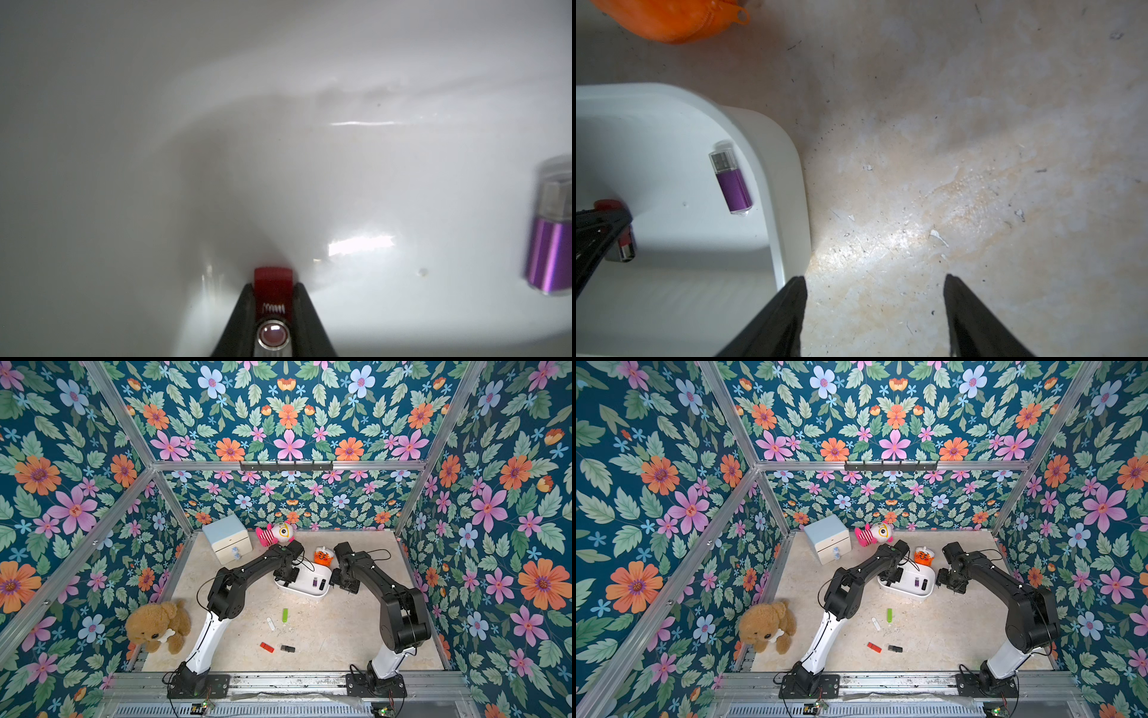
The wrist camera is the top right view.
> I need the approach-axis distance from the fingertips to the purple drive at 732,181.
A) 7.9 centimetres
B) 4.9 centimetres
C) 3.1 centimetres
A
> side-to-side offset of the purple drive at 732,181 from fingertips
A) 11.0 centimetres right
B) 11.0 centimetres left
B
